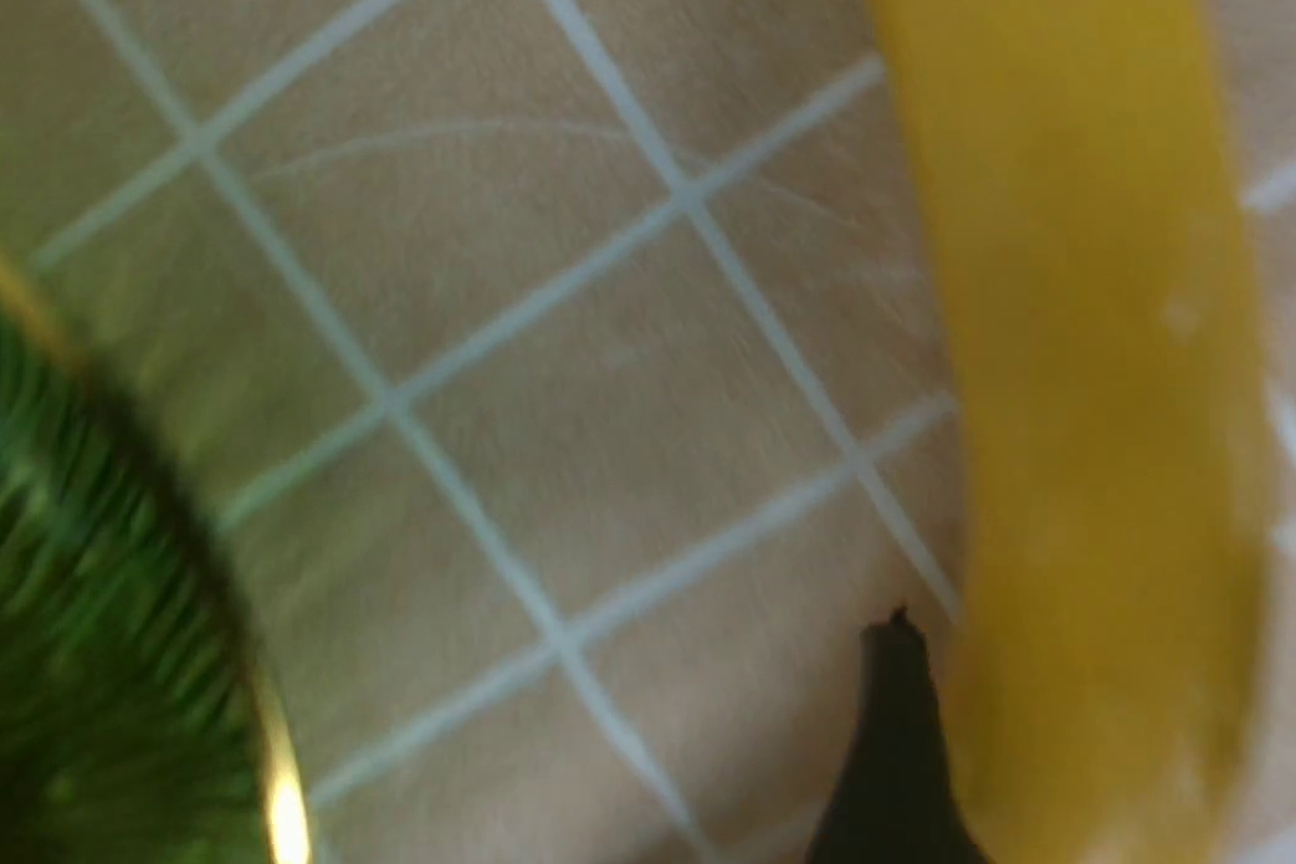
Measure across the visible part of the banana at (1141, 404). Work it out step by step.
Physical span ≈ 3.7 cm
Opposite edges: (961, 424), (1265, 391)
Apparent span = √((1265 - 961)² + (424 - 391)²) = 306 px
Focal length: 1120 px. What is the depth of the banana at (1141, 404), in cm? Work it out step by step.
Depth = focal length × physical span / apparent span = 1120 × 3.7 / 306 = 13.5 cm
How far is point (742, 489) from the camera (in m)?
0.160
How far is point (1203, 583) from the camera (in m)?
0.140
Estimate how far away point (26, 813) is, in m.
0.177
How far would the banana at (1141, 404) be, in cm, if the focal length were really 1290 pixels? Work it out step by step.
Depth = focal length × physical span / apparent span = 1290 × 3.7 / 306 = 15.6 cm
